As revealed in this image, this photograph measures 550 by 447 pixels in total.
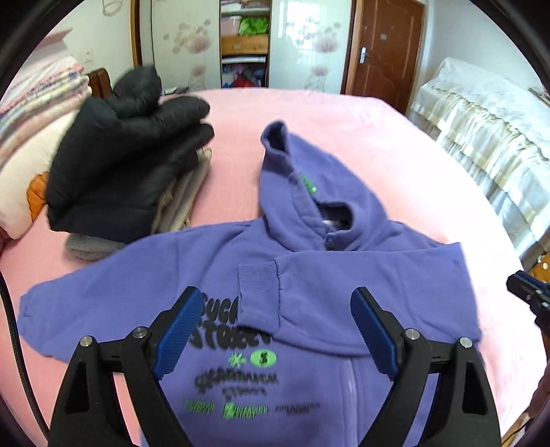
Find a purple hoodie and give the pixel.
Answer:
(309, 309)

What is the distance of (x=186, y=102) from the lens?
0.914 ft

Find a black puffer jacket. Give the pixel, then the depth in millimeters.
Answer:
(127, 161), 228 millimeters

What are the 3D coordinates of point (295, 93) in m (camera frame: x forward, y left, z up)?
(1.068, -0.122, 0.844)

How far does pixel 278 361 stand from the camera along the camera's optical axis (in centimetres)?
20.8

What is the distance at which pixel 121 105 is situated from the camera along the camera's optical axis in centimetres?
20.0

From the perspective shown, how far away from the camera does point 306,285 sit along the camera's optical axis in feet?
0.888

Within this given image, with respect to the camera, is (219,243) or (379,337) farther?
(219,243)

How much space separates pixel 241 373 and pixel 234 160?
44.5 cm

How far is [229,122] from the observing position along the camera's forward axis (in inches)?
26.59

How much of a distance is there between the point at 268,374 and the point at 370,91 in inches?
120.16

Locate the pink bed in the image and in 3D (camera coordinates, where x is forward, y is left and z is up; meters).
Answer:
(361, 138), at (0.618, -0.289, 0.321)

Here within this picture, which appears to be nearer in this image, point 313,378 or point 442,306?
point 313,378

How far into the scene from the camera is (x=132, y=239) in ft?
0.825

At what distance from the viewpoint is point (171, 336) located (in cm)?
7.0

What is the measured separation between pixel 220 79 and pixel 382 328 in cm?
224.3

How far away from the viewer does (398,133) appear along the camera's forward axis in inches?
27.61

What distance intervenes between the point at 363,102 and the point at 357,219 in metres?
1.123

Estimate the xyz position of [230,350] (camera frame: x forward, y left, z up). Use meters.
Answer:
(0.211, 0.050, -0.132)

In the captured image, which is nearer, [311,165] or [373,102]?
[311,165]
